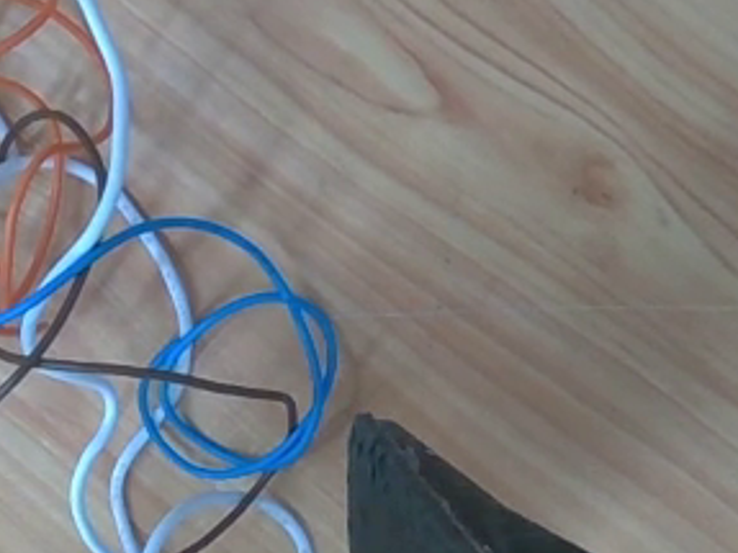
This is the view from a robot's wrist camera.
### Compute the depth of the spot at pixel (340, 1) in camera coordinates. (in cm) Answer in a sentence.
The spot at pixel (340, 1) has a depth from the camera of 20.5 centimetres.

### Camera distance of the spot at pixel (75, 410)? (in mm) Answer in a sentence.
In camera coordinates, the spot at pixel (75, 410) has a depth of 237 millimetres.

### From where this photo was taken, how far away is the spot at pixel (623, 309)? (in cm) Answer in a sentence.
The depth of the spot at pixel (623, 309) is 21.2 centimetres.

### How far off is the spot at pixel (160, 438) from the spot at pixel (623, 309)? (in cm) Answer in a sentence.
The spot at pixel (623, 309) and the spot at pixel (160, 438) are 9.5 centimetres apart.

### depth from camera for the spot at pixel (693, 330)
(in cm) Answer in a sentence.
From where the picture was taken, the spot at pixel (693, 330) is about 21.1 centimetres away.

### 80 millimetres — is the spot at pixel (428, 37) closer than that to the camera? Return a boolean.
False

